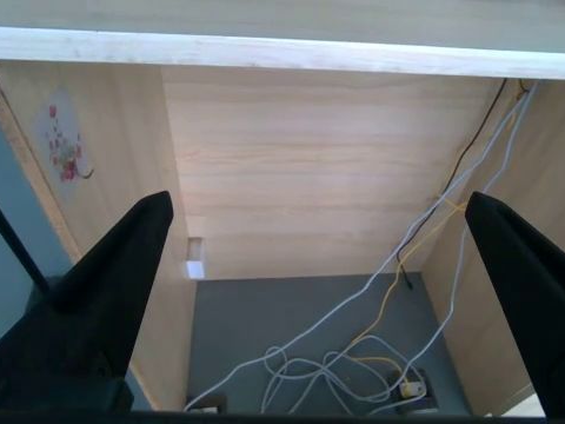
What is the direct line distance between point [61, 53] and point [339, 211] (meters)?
0.898
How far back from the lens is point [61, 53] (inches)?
9.0
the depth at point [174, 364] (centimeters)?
88.6
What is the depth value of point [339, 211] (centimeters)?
107.8
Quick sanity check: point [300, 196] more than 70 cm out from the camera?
Yes.
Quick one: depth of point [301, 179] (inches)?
38.7
